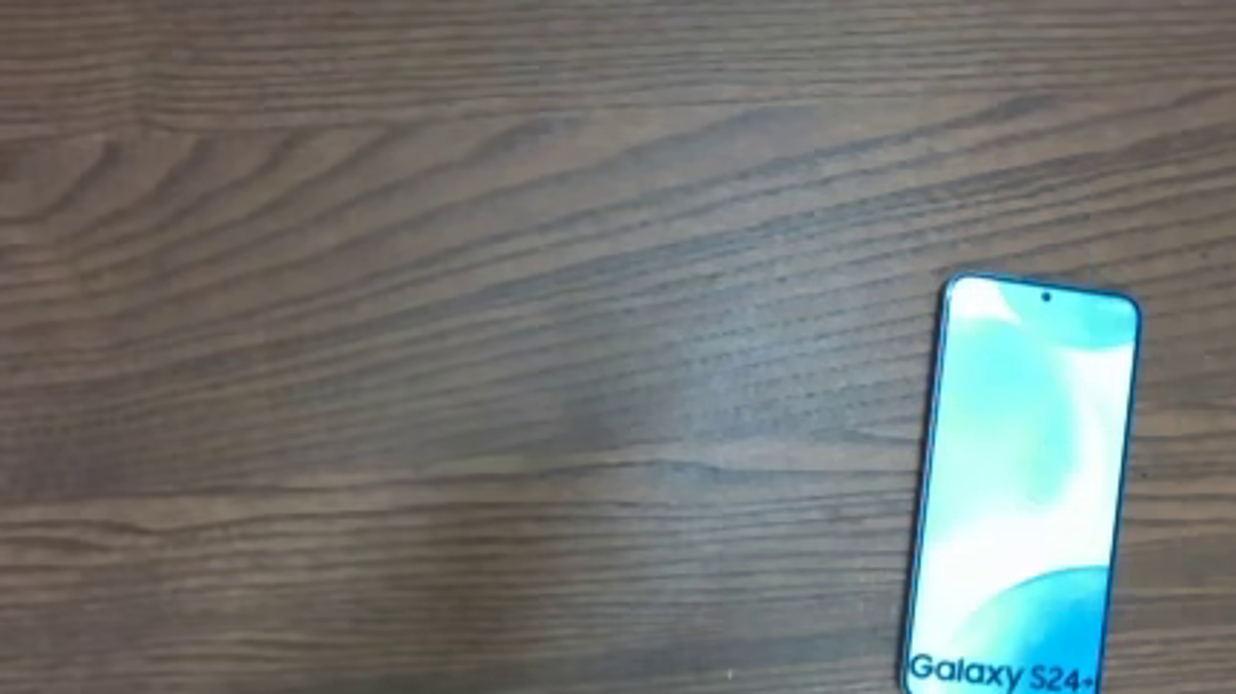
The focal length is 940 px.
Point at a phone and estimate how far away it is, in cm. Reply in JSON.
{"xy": [1039, 339], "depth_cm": 34.0}
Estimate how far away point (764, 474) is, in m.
0.339
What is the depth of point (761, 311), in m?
0.339
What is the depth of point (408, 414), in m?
0.327
